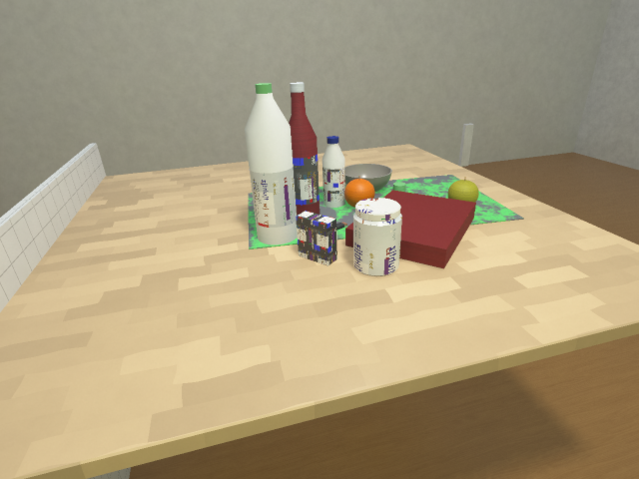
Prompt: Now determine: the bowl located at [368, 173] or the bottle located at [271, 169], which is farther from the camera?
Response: the bowl

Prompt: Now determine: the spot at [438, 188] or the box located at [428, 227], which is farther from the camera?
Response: the spot at [438, 188]

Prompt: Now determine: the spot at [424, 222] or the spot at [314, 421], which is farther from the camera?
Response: the spot at [314, 421]

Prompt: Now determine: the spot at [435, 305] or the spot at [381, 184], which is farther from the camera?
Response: the spot at [381, 184]

